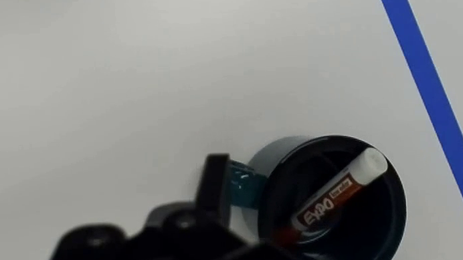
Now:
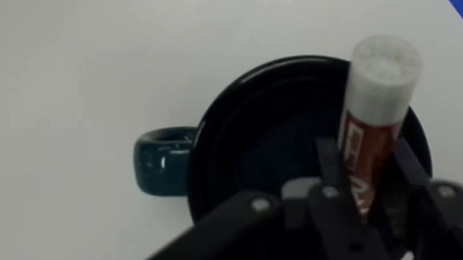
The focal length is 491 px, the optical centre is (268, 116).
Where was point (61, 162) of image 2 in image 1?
[147, 174]
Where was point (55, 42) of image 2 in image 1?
[168, 85]
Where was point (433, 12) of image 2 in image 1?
[421, 129]
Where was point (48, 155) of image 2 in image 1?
[138, 167]
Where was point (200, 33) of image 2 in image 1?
[273, 105]
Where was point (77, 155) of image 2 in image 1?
[160, 172]
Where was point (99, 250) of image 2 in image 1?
hidden
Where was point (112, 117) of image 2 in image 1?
[194, 150]
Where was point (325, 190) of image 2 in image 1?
on the gripper
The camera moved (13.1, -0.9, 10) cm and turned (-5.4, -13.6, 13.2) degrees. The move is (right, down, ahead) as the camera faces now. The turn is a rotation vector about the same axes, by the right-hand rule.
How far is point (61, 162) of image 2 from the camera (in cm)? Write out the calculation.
In image 1: (147, 174)
Lens distortion: small
With the camera's turn undone = (147, 174) rotated by (5.4, 13.6, -13.2) degrees = (276, 139)
Disparity in x = 276 − 61 = 215 px
Pixels from centre = 276 − 268 = 8 px
Depth = (focal length × move right − pixels from centre × move ahead) / disparity = (491 × 13.1 − 8 × 10) / 215 = (6432.1 − 80) / 215 = 6352.1 / 215 = 29.5 cm
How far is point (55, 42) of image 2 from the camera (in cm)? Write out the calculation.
In image 1: (168, 85)
Lens distortion: small
With the camera's turn undone = (168, 85) rotated by (5.4, 13.6, -13.2) degrees = (275, 50)
Disparity in x = 275 − 55 = 220 px
Pixels from centre = 275 − 268 = 7 px
Depth = (focal length × move right − pixels from centre × move ahead) / disparity = (491 × 13.1 − 7 × 10) / 220 = (6432.1 − 70) / 220 = 6362.1 / 220 = 28.9 cm
